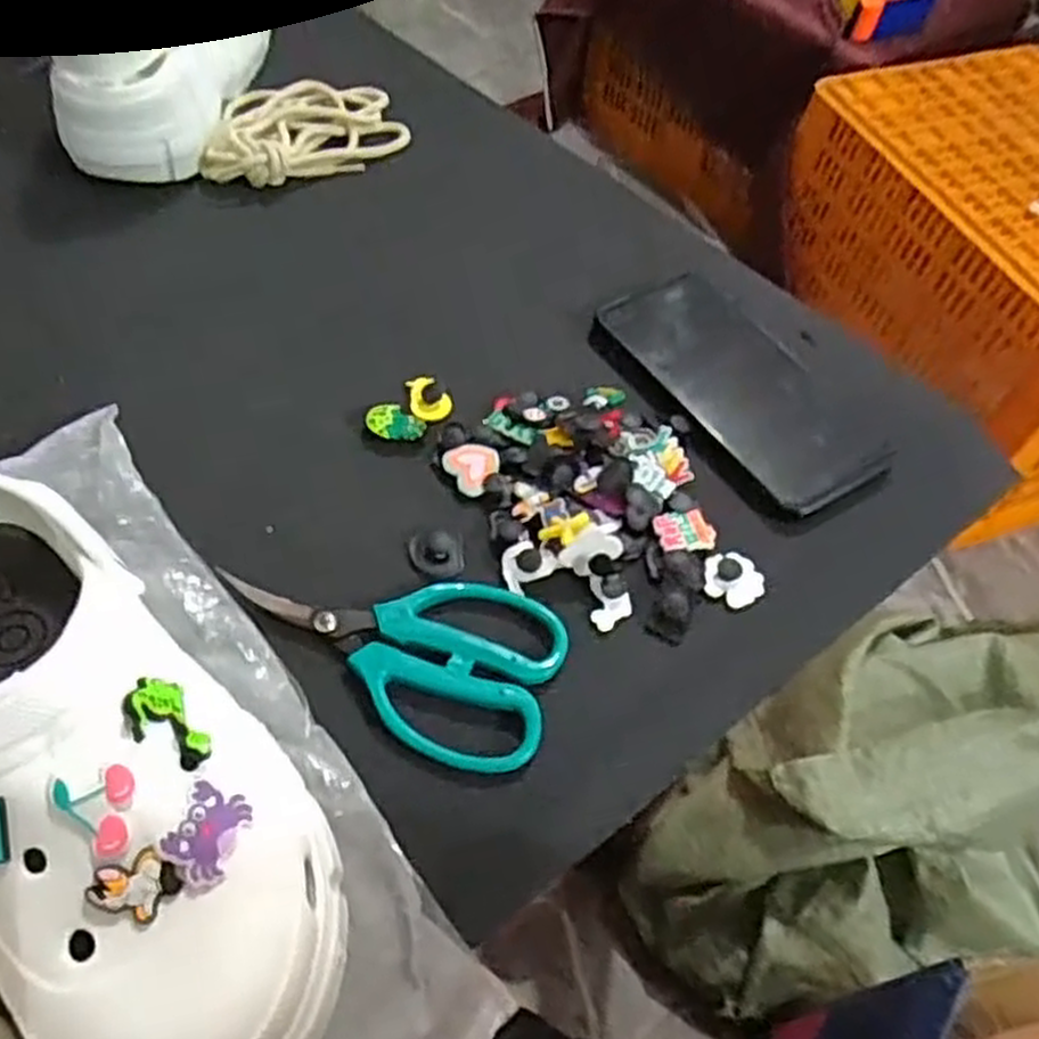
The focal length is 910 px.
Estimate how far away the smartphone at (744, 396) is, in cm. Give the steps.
Edges: (650, 286), (855, 491)
True size across the line of sight: about 15.6 cm
Size in the image = sqrt((855 - 650)^2 + (491 - 286)^2) = 290 px
Distance from the camera = focal length * true size / size in the image = 910 * 15.6 / 290 = 49.0 cm
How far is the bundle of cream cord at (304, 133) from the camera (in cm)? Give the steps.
Edges: (199, 166), (408, 128)
True size across the line of sight: about 14.6 cm
Size in the image = sqrt((408 - 199)^2 + (166 - 128)^2) = 212 px
Distance from the camera = focal length * true size / size in the image = 910 * 14.6 / 212 = 62.7 cm
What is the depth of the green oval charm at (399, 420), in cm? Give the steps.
Edges: (364, 423), (425, 423)
True size across the line of sight: about 3.1 cm
Size in the image = 425 - 364 = 61 px
Distance from the camera = focal length * true size / size in the image = 910 * 3.1 / 61 = 46.2 cm
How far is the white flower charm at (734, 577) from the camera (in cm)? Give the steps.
Edges: (702, 590), (766, 590)
True size across the line of sight: about 3.0 cm
Size in the image = 766 - 702 = 64 px
Distance from the camera = focal length * true size / size in the image = 910 * 3.0 / 64 = 42.7 cm
